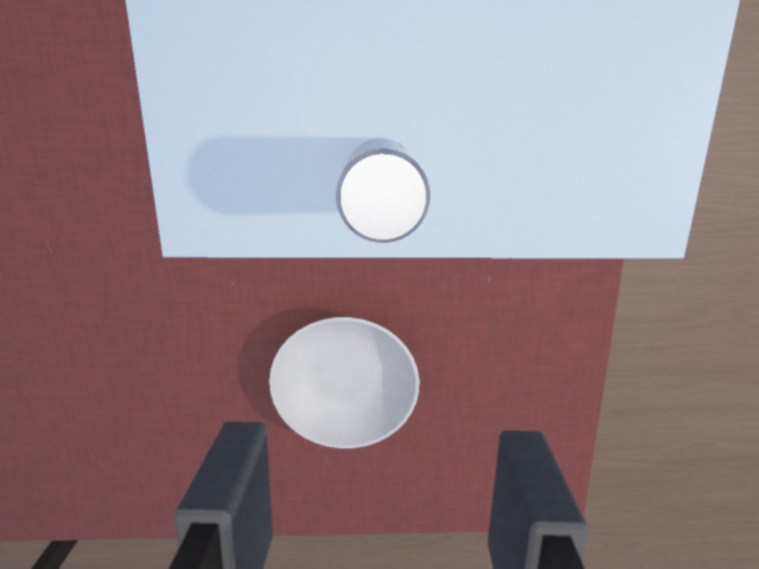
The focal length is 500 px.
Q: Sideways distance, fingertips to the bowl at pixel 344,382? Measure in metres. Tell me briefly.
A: Roughly 0.046 meters to the left.
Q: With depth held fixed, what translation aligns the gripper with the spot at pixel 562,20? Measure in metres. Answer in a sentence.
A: The offset is 0.144 meters to the right and 0.135 meters up.
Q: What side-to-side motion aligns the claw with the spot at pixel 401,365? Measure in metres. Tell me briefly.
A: 0.013 meters to the right.
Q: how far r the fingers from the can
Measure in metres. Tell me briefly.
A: About 0.276 meters from the can.
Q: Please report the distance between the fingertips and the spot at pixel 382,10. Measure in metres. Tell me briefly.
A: Around 0.420 meters, I'd say.
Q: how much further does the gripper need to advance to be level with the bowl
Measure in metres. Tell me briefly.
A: 0.396 meters.
